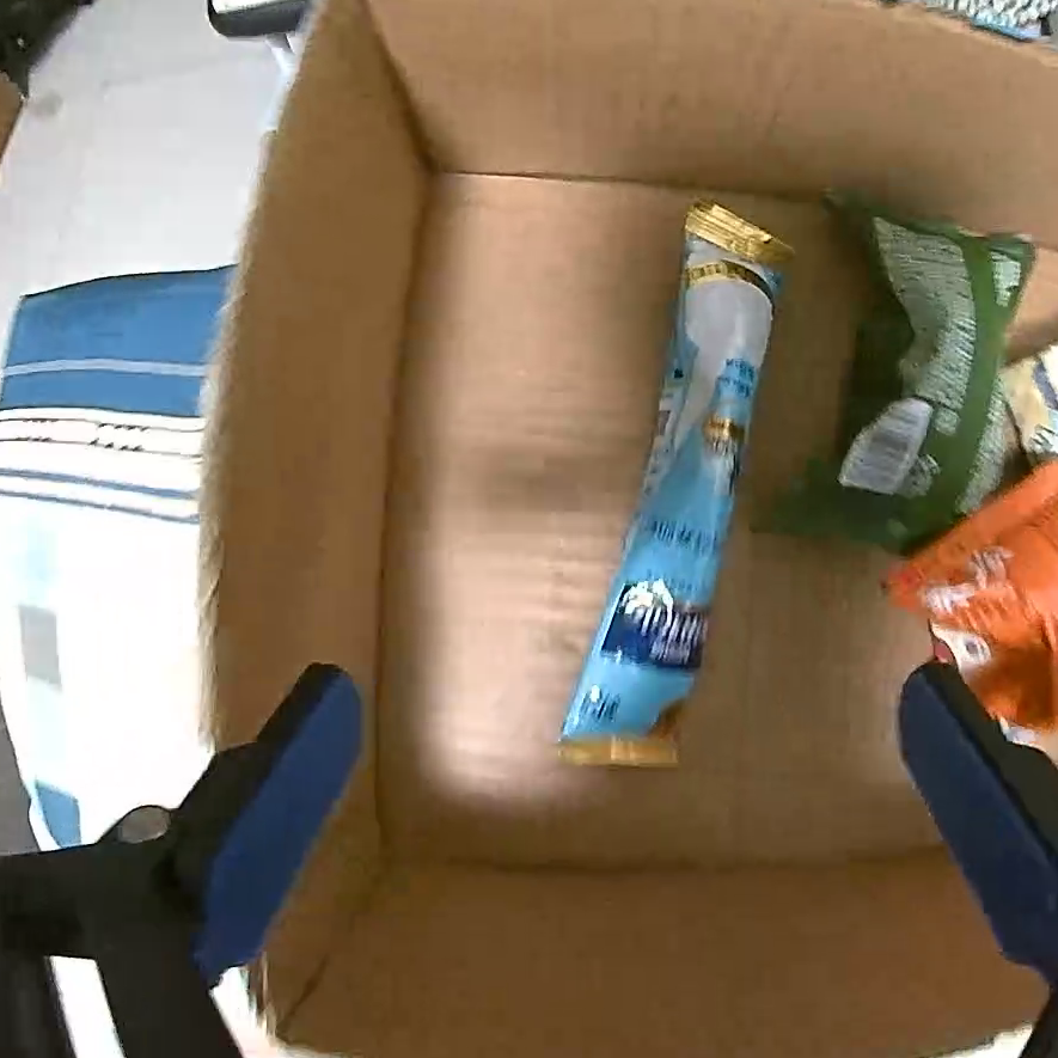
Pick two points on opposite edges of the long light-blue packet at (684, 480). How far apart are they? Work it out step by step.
True size ≈ 17.2 cm
Opposite edges: (614, 765), (748, 222)
Size in the image = √((748 - 614)² + (765 - 222)²) = 559 px
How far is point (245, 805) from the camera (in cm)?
7.2
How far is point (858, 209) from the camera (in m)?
0.227
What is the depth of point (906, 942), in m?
0.164
